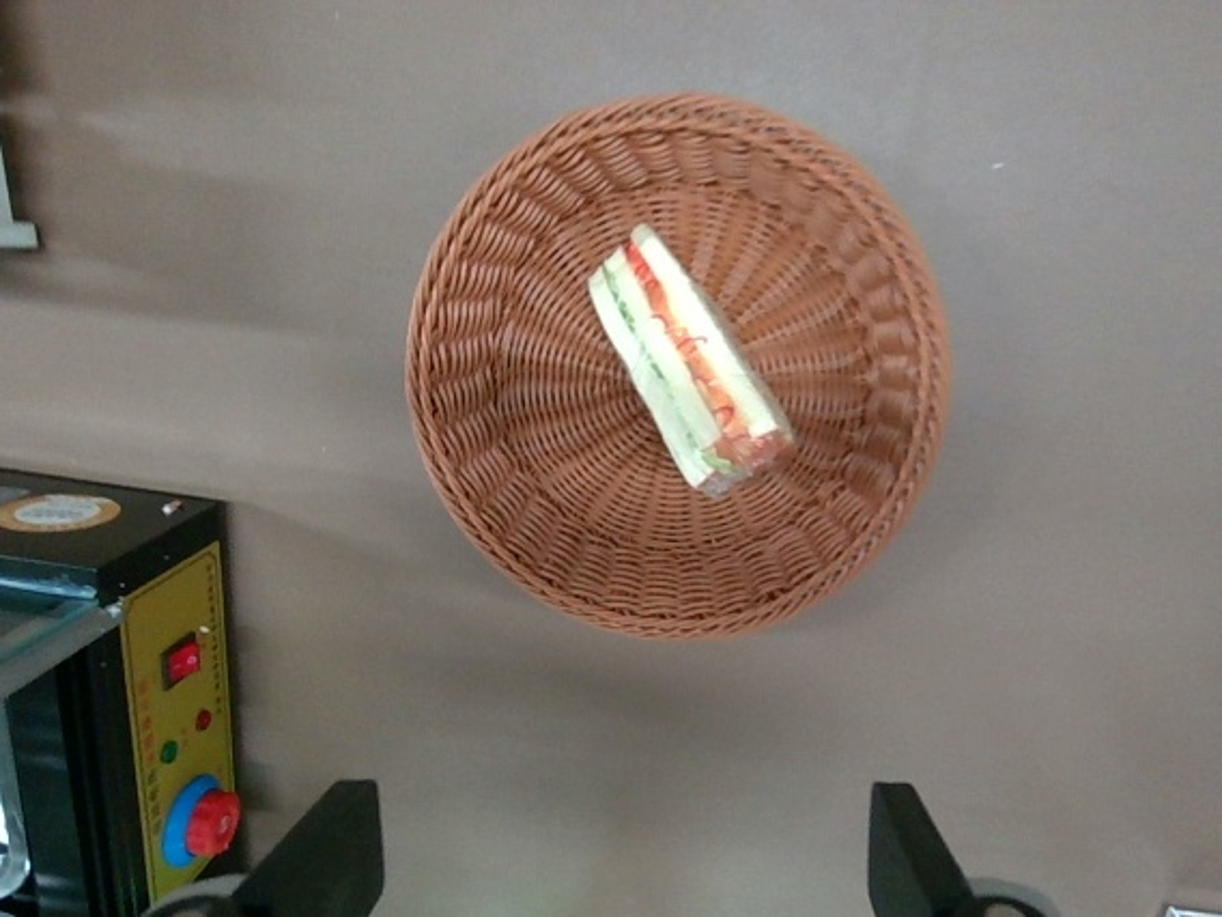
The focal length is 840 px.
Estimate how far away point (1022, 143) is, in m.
0.451
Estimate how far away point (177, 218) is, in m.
0.483
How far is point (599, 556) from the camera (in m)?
0.520
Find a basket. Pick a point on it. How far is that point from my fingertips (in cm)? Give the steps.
Where the fingertips would meet: pixel (632, 795), depth ≈ 16.3 cm
Basket: pixel (543, 450), depth ≈ 51.0 cm
Ahead = object depth − fingertip depth = 51.0 − 16.3 = 34.7 cm
Right of the fingertips ≈ -8.0 cm
Down from the fingertips ≈ -9.9 cm
Total distance = √(ahead² + right² + down²) = √(34.7² + (-8.0)² + (-9.9)²) = 37.0 cm
